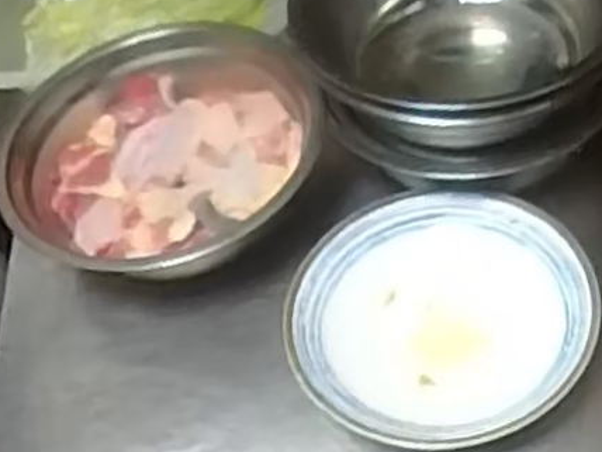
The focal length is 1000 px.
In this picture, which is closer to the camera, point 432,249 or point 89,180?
point 432,249

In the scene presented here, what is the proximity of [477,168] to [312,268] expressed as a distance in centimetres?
13.2

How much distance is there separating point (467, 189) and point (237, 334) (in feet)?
0.614

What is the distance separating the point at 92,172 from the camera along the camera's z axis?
0.791m

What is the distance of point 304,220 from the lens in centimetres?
71.3

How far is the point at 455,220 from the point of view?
684 millimetres

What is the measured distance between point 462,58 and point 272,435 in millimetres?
346

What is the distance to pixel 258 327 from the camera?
689 millimetres

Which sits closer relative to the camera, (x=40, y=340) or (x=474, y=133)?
(x=474, y=133)

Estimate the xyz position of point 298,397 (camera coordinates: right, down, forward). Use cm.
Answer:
(-0.1, 11.1, 64.5)

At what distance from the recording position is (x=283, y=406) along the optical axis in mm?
647

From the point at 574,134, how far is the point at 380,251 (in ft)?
0.505

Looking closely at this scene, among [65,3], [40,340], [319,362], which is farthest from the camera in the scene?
[65,3]

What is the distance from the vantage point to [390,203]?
0.698 m

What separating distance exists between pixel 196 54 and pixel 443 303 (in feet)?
0.962

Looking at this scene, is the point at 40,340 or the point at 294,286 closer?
the point at 294,286

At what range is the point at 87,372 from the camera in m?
0.716

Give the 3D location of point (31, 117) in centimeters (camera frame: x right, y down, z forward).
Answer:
(-20.5, -8.2, 83.4)

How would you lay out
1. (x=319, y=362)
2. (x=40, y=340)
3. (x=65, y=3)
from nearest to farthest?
(x=319, y=362) < (x=40, y=340) < (x=65, y=3)

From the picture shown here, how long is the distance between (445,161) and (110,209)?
252 mm

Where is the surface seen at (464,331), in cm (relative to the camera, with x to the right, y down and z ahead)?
(10.8, 6.9, 64.8)

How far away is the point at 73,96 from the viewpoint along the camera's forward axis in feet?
2.691

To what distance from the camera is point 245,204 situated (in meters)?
0.734
